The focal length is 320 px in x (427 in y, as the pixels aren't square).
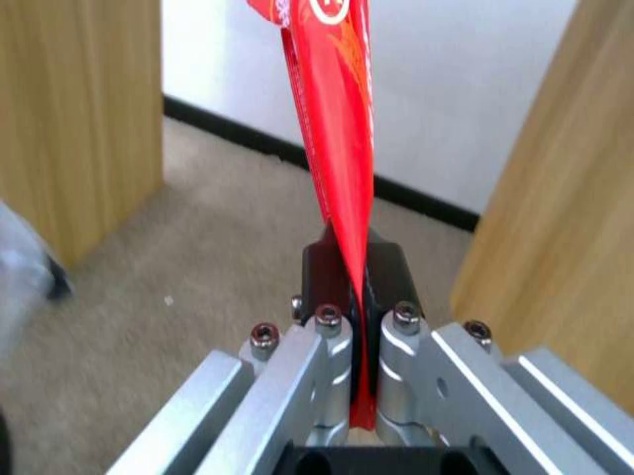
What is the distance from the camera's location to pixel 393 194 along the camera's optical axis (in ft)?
3.10

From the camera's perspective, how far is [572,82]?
438 mm

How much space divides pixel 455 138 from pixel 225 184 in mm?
614

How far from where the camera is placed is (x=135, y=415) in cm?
39.1

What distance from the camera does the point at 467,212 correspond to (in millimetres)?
937

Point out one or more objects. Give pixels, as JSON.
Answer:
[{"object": "long red wrapper", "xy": [337, 106]}]

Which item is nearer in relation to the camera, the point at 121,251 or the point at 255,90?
the point at 121,251

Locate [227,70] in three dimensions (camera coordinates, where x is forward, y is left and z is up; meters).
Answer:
(0.893, 0.256, 0.350)

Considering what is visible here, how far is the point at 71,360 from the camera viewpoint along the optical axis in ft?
1.38

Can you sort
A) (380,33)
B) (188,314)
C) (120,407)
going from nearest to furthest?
(120,407)
(188,314)
(380,33)

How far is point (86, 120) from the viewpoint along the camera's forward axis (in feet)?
1.64

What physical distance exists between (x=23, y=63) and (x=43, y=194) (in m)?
0.14

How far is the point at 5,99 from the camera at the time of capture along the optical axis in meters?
0.38

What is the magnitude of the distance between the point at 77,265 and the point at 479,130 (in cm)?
92.4

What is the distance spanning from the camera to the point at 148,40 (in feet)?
1.98

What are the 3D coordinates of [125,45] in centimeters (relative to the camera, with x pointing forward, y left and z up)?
(54.5, 33.3, 24.7)

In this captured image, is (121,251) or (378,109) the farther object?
(378,109)

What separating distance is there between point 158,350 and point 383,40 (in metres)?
0.72
